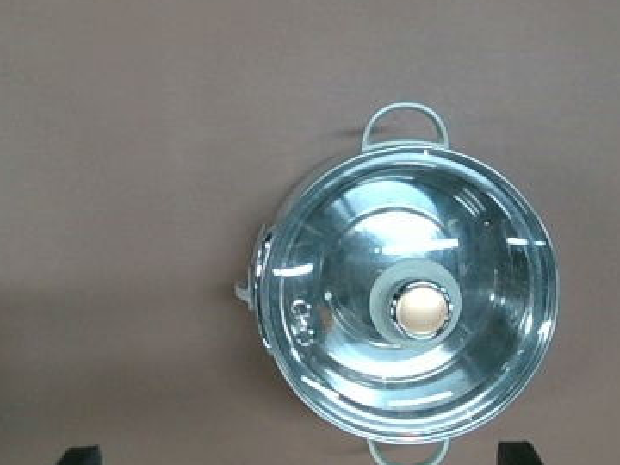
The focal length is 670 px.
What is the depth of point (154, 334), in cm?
65.3
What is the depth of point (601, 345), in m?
0.679
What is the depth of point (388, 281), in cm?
50.1
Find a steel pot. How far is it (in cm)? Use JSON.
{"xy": [409, 302], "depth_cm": 48.6}
